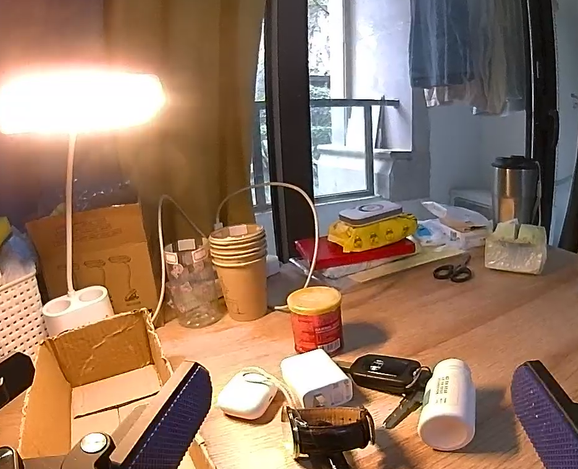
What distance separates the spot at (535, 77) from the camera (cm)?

93

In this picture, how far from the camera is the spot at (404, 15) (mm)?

2088

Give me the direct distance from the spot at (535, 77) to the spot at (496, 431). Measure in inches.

44

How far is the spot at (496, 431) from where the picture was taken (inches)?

9

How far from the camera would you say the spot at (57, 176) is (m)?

0.49

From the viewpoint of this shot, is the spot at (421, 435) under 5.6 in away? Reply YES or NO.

NO

